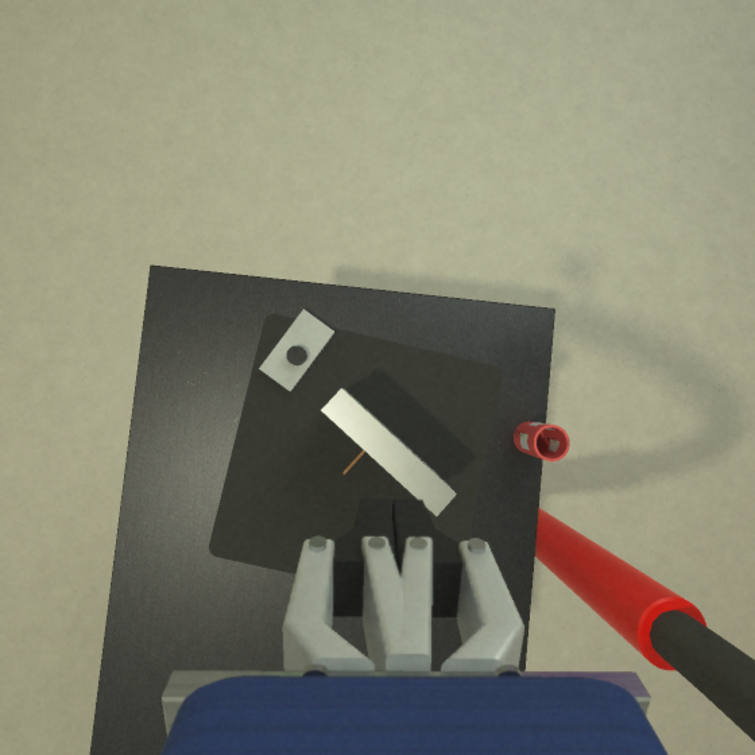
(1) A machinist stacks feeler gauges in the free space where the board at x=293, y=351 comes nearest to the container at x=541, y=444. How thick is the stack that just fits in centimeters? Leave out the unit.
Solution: 26.3
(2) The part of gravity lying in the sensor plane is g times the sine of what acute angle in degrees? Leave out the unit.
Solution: 3
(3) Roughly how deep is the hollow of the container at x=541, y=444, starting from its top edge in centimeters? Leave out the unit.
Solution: 6.5
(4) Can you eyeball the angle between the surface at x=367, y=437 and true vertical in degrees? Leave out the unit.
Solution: 90
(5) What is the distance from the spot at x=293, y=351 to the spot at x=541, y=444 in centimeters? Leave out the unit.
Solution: 33.5
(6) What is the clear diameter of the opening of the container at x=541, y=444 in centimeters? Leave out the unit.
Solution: 3.5
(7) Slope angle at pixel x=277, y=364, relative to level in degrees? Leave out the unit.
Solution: 0
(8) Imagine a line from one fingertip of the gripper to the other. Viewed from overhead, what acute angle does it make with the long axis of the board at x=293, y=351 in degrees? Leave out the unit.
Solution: 55
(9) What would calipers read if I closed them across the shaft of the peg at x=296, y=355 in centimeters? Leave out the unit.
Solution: 2.4
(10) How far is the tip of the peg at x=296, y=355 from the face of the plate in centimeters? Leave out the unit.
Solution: 1.0
